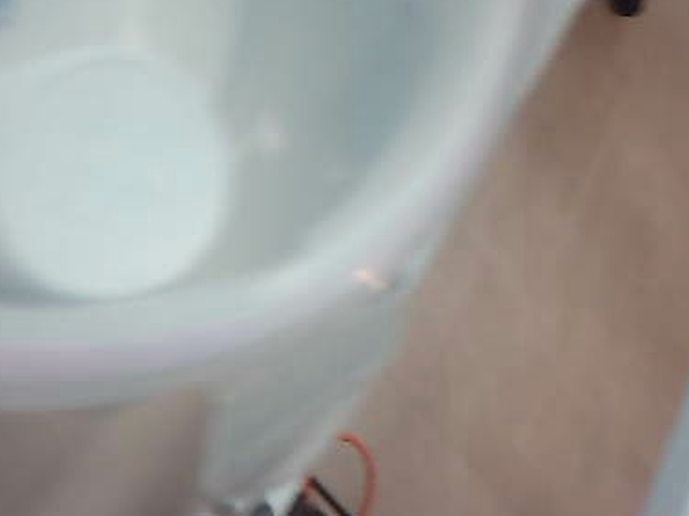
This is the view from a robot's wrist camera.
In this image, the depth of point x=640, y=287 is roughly 1.79 metres.
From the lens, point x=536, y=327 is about 1.52 metres away.
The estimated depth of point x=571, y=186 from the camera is 1.61 metres.
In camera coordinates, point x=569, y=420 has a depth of 1.58 metres.
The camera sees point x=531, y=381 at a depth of 1.50 metres.
